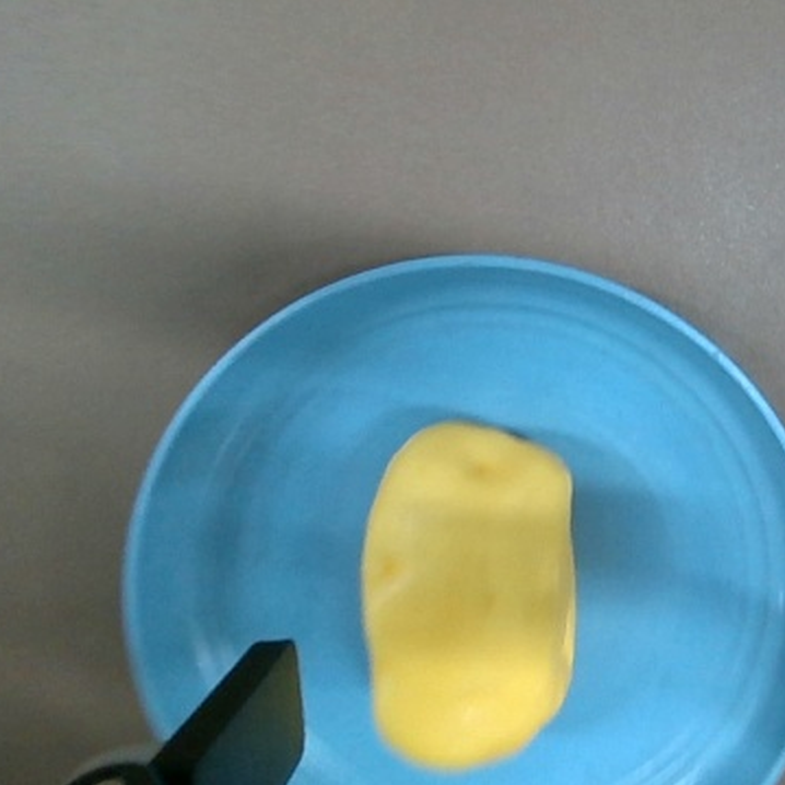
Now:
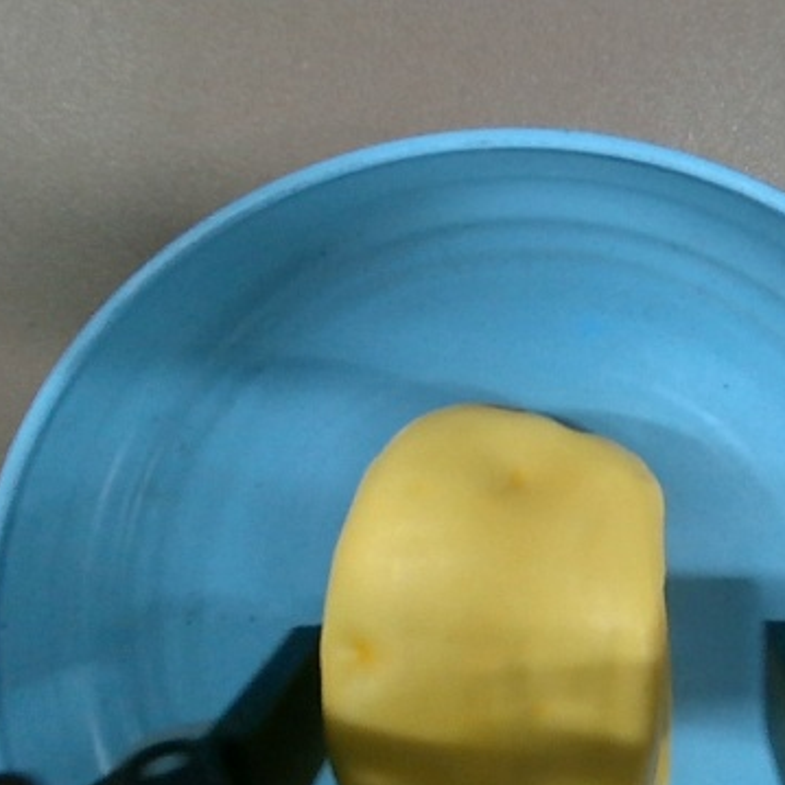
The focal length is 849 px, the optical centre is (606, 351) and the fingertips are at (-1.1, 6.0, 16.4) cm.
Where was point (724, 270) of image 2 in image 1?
[619, 340]
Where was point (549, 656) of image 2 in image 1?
[499, 569]
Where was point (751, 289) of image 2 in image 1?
[635, 353]
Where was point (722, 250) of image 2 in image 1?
[616, 329]
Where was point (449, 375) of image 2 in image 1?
[444, 399]
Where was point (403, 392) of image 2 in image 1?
[414, 407]
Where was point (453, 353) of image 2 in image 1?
[446, 385]
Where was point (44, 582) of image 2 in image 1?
[179, 517]
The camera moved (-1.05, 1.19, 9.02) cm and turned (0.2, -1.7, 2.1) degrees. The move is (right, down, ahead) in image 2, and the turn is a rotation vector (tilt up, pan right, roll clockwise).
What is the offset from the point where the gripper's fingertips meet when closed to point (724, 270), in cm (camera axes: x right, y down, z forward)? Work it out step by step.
Match in image 1: (619, 340)
Lens distortion: small
Corrected for the turn = (619, 340) rotated by (-0.2, 1.7, -2.1) degrees = (644, 342)
Shift in x = 644 − 724 = -80 px
Pixels from centre = 644 − 606 = 38 px
Depth = (focal length × move right − pixels from centre × move ahead) ÷ shift = (849 × (-1.05) − 38 × 9.02) ÷ (-80) = (-891.45 − 342.76) ÷ (-80) = -1234.21 ÷ (-80) = 15.4 cm
Right of the camera = (x − centre x) × depth ÷ focal length = (724 − 606) × 15.4 ÷ 849 = 2.1 cm
Down from the camera = (y − centre y) × depth ÷ focal length = (270 − 351) × 15.4 ÷ 849 = -1.5 cm
Offset = (right, down, depth) − fingertips = (2.1, -1.5, 15.4) − (-1.1, 6.0, 16.4) = (3.2, -7.5, -1.0) cm
Between the fingers? no
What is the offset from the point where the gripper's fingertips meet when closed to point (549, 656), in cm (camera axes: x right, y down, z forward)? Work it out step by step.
Match in image 1: (499, 569)
Lens distortion: small
Corrected for the turn = (499, 569) rotated by (-0.2, 1.7, -2.1) degrees = (532, 575)
Shift in y = 575 − 656 = -81 px
Pixels from centre = 575 − 351 = 224 px
Depth = (focal length × move down − pixels from centre × move ahead) ÷ shift = (849 × 1.19 − 224 × 9.02) ÷ (-81) = (1010.31 − 2020.48) ÷ (-81) = -1010.17 ÷ (-81) = 12.5 cm
Right of the camera = (x − centre x) × depth ÷ focal length = (549 − 606) × 12.5 ÷ 849 = -0.8 cm
Down from the camera = (y − centre y) × depth ÷ focal length = (656 − 351) × 12.5 ÷ 849 = 4.5 cm
Offset = (right, down, depth) − fingertips = (-0.8, 4.5, 12.5) − (-1.1, 6.0, 16.4) = (0.3, -1.5, -3.9) cm
Between the fingers? no
